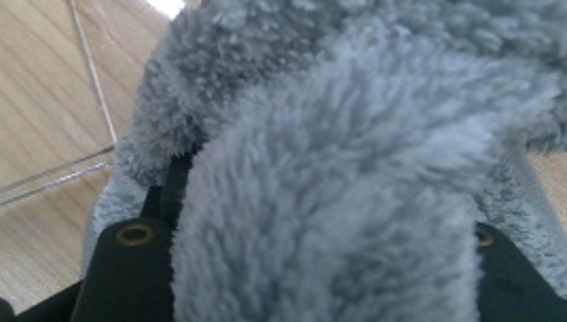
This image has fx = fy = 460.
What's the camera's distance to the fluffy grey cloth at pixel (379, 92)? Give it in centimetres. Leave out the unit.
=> 6.4
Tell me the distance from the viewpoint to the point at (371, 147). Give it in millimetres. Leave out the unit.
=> 63
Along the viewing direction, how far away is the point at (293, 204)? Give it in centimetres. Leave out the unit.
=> 6.1
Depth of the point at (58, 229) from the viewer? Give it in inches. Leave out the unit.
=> 4.7
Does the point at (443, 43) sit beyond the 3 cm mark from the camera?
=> yes
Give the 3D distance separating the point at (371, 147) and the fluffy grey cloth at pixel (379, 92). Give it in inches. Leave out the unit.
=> 0.3
